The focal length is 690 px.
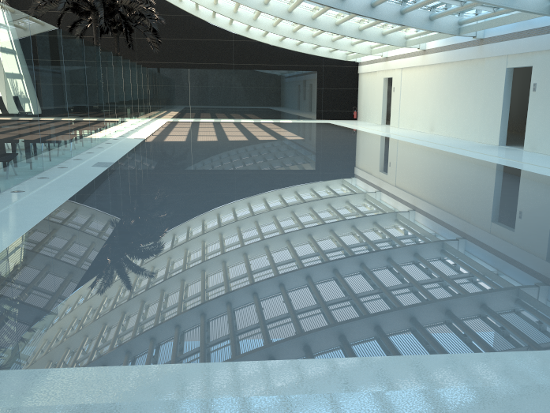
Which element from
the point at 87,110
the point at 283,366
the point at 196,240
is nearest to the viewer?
the point at 283,366

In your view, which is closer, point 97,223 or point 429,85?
point 97,223

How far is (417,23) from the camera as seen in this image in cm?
2254

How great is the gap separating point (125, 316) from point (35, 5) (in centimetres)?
2592

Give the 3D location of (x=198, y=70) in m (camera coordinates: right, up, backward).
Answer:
(-4.12, 7.24, -39.19)

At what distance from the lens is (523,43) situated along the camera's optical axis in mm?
19886

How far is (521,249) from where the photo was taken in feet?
22.6

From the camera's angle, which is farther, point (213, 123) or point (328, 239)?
point (213, 123)

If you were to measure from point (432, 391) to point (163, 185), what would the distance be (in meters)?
8.80

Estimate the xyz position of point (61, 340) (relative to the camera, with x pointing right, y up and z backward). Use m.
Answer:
(-1.31, -0.83, -4.22)

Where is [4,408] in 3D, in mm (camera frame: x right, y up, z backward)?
(-1271, -944, -3174)

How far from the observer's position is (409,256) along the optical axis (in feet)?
21.6

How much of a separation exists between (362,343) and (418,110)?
1048 inches

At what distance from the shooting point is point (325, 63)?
135ft

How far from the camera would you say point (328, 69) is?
4116 cm

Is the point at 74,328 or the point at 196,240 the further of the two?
the point at 196,240

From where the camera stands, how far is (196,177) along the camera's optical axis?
1283 centimetres

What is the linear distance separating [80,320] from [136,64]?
2874 cm

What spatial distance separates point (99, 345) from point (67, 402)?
0.87 meters

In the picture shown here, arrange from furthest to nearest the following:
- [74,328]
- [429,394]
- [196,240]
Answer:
[196,240] → [74,328] → [429,394]

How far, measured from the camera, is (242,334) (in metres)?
4.34

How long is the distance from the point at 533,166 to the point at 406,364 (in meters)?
12.7

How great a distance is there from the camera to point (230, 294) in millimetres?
5239
